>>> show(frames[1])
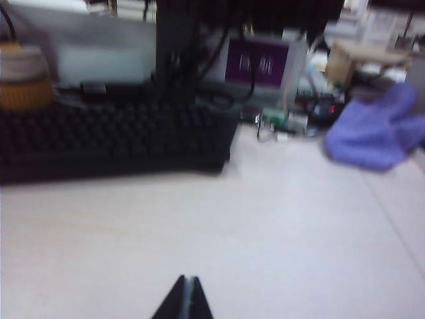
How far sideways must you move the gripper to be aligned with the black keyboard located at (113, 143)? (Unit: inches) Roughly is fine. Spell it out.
left five inches
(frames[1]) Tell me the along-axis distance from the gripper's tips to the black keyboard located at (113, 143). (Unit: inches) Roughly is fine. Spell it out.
twelve inches
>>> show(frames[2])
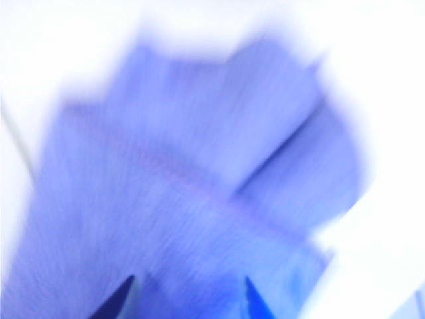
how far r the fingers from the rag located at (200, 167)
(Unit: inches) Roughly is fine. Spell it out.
three inches
